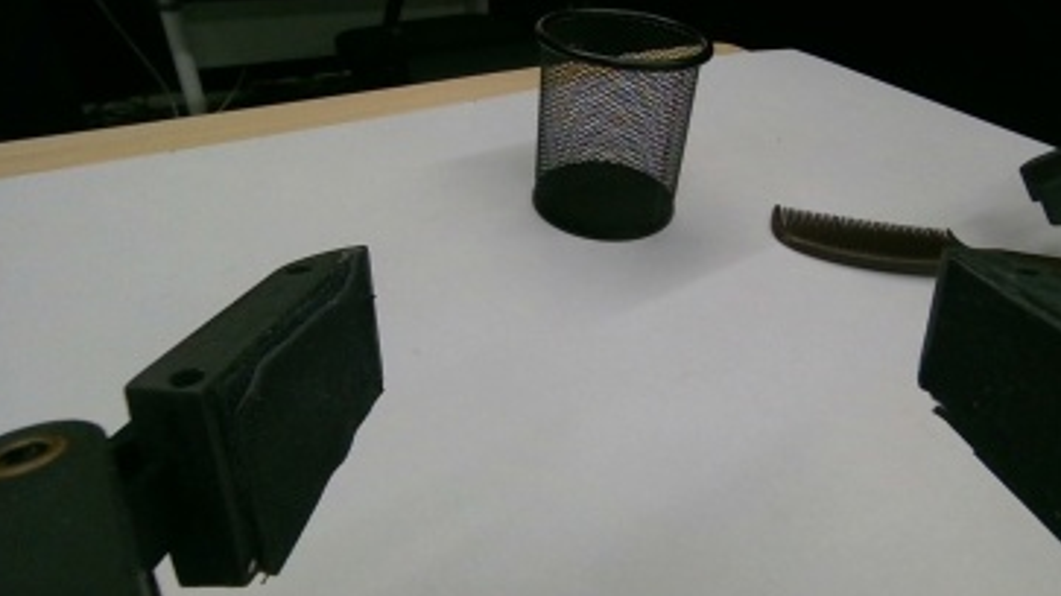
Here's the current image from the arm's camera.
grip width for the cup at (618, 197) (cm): 7.6
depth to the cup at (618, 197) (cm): 33.0
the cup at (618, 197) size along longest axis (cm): 12.7
